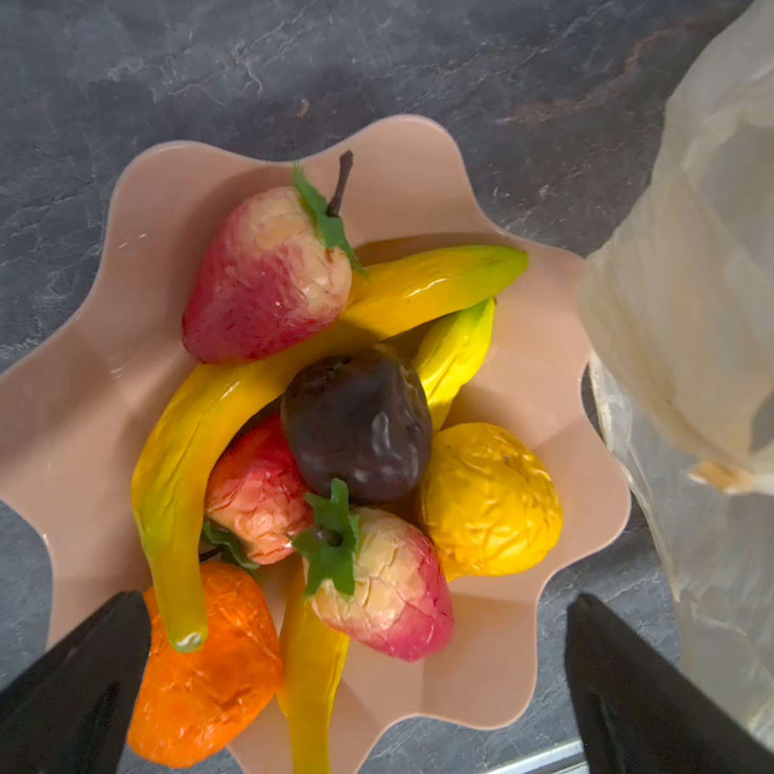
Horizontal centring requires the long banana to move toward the right.
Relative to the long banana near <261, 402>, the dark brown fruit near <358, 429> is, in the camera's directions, 4 centimetres right, 1 centimetre down and 3 centimetres back.
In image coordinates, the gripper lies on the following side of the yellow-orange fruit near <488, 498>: left.
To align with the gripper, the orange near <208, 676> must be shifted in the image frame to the right.
